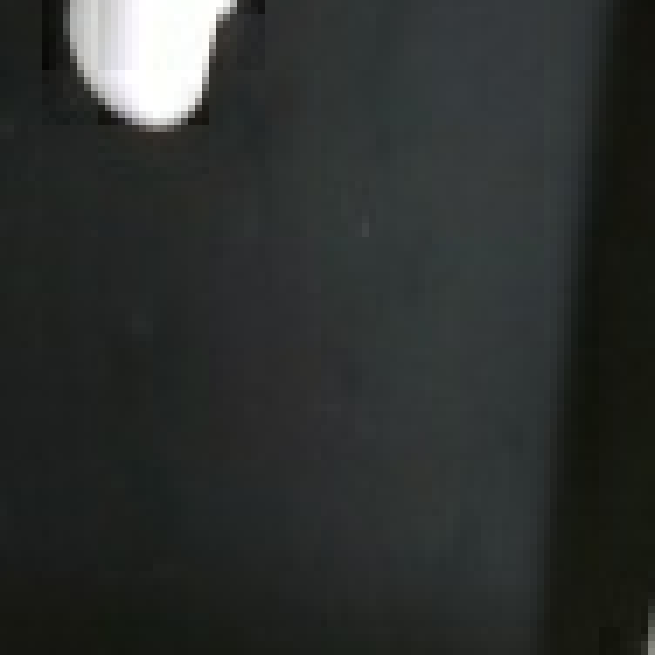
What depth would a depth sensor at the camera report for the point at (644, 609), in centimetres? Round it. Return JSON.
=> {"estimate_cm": 20}
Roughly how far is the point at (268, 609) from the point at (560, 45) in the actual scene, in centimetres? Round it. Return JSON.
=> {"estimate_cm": 7}
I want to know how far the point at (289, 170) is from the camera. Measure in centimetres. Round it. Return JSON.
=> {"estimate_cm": 17}
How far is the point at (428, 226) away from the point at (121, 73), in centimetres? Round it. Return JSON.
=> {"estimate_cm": 6}
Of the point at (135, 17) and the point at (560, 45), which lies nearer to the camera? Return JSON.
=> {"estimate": "point at (135, 17)"}
